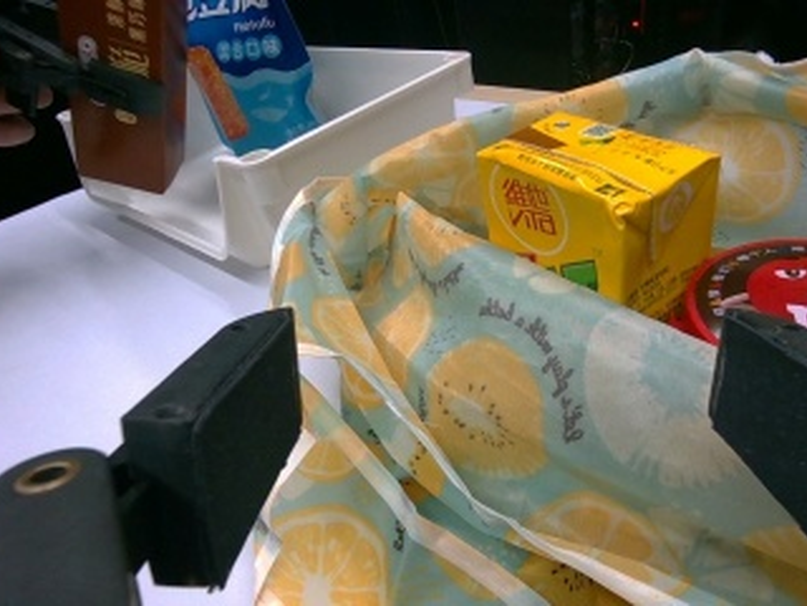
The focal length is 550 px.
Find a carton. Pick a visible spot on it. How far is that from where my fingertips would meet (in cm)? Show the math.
Where the fingertips would meet: at (501, 334), depth ≈ 11.2 cm
Carton: at (593, 210), depth ≈ 14.8 cm
Ahead = object depth - fingertip depth = 14.8 - 11.2 = 3.6 cm
Right of the fingertips ≈ 2.8 cm
Down from the fingertips ≈ -3.1 cm
Total distance = √(ahead² + right² + down²) = √(3.6² + 2.8² + (-3.1)²) = 5.5 cm
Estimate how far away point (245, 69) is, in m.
0.433
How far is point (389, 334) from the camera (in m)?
0.223
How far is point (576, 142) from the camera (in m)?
0.169
